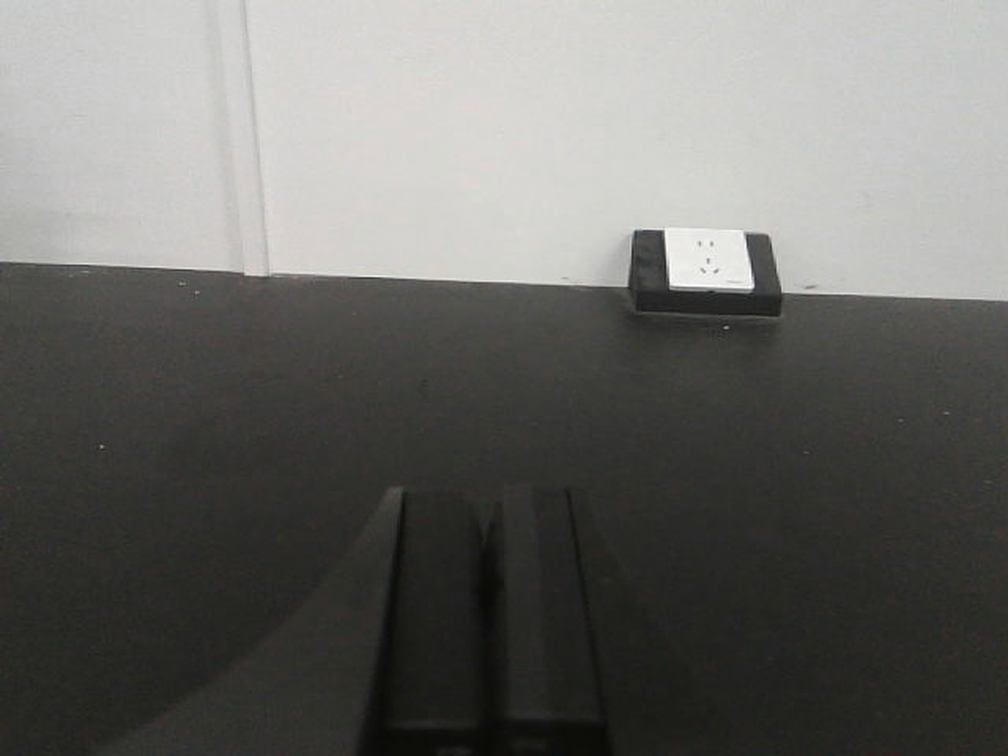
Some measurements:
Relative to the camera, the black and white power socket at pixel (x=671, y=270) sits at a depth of 31.6 inches.
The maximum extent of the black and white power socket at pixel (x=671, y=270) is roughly 5.7 inches.
